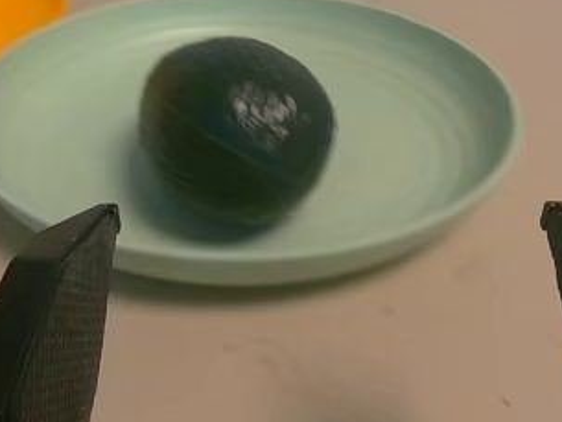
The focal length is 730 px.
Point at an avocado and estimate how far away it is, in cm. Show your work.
Position in the image: (234, 129)
Endpoints: (165, 55), (305, 194)
Size in the image = sqrt((305 - 165)**2 + (194 - 55)**2) = 197 px
Actual size ~ 5.5 cm
Depth = focal length * actual size / size in the image = 730 * 5.5 / 197 = 20.4 cm
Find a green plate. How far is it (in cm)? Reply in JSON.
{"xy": [432, 140], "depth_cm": 24.8}
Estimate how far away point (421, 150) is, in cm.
24.5
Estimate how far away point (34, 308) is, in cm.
9.2
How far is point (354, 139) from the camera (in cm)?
25.2
